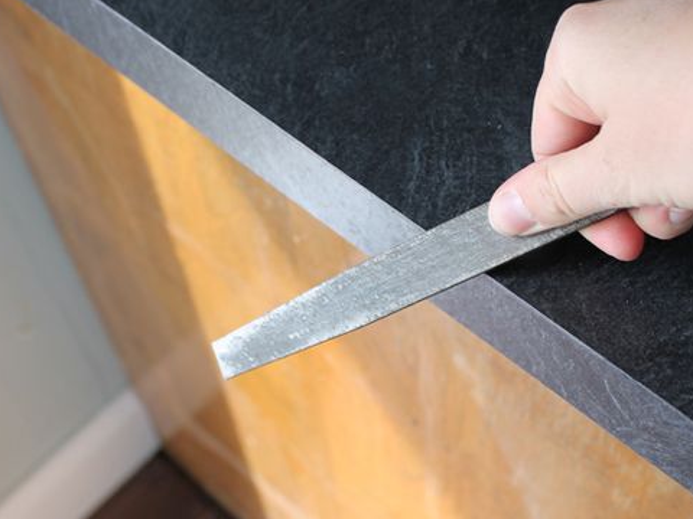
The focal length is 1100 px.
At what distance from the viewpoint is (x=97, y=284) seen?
3.46ft

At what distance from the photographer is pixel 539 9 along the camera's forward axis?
0.56m

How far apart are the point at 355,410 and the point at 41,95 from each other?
0.32m

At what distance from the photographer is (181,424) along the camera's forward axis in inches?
46.6

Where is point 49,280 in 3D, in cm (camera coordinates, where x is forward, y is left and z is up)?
(108, 29, -2)

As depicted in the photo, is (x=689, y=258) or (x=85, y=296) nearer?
(x=689, y=258)

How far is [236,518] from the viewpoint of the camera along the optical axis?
50.8 inches

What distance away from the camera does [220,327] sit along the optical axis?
0.87 metres

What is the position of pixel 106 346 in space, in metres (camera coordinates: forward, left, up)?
(1.18, 0.26, -0.09)

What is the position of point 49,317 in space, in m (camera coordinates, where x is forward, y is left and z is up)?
(1.11, 0.30, -0.06)

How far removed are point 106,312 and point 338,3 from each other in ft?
1.99

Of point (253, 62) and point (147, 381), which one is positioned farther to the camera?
point (147, 381)

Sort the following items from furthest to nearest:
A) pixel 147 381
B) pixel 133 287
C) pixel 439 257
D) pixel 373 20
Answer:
pixel 147 381 > pixel 133 287 > pixel 373 20 > pixel 439 257

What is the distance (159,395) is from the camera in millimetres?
1159

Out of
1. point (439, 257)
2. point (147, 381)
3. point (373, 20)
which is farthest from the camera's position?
point (147, 381)

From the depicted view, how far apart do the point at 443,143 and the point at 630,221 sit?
3.9 inches

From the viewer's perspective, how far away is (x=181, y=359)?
1.02 meters

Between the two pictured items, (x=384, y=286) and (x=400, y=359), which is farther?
(x=400, y=359)

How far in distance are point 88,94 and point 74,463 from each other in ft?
2.05

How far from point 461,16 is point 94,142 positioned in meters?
0.33

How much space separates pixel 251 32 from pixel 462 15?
0.35 feet

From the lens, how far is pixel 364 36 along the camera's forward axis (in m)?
0.55

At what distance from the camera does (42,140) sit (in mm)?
880
